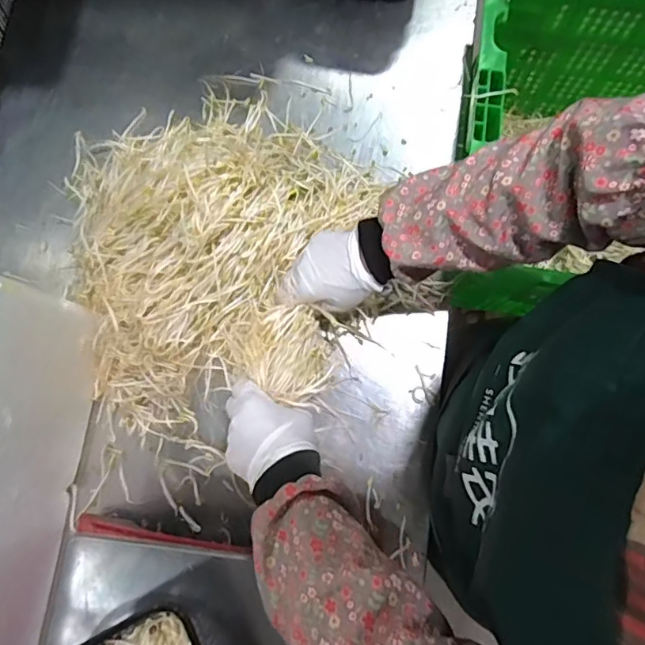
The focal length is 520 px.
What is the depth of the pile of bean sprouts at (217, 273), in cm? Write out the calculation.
Edge pixels: (199, 115), (197, 442)
Actual size ≈ 38.5 cm
Size in pixels = √((199 − 197)² + (442 − 115)²) = 327 px
Distance = focal length × actual size / size in pixels = 520 × 38.5 / 327 = 61.2 cm
